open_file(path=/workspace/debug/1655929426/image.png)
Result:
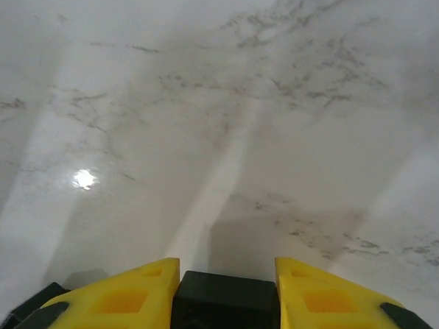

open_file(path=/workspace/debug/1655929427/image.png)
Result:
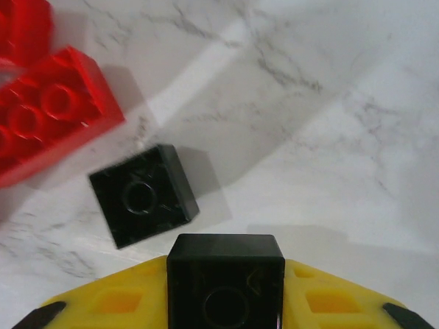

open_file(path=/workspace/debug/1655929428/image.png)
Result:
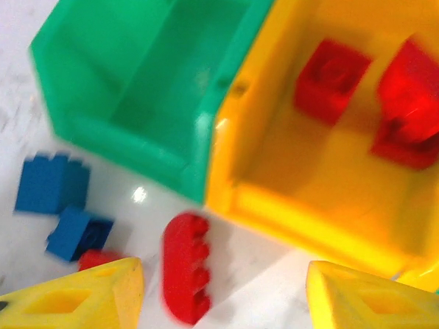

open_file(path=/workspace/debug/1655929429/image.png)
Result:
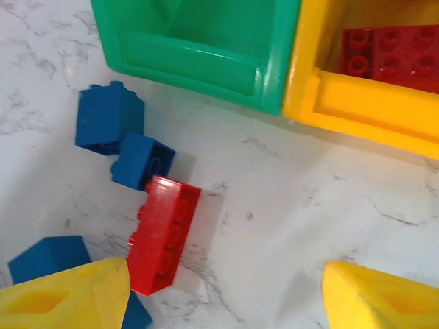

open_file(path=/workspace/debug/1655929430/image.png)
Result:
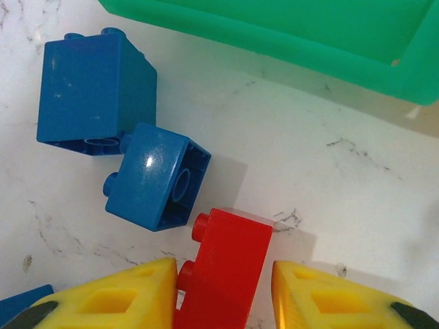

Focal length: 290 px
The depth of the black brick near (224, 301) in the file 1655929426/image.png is 3 inches.
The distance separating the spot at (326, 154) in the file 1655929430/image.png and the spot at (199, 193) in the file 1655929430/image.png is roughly 2 inches.
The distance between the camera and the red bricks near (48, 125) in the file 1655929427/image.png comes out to 5 inches.
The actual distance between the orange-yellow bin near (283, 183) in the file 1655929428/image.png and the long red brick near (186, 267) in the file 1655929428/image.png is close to 3 inches.
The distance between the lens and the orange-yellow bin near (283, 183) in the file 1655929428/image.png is 8 inches.
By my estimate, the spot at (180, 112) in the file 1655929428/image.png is 9 inches from the camera.
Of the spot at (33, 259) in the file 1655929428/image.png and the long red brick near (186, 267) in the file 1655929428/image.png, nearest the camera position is the long red brick near (186, 267) in the file 1655929428/image.png.
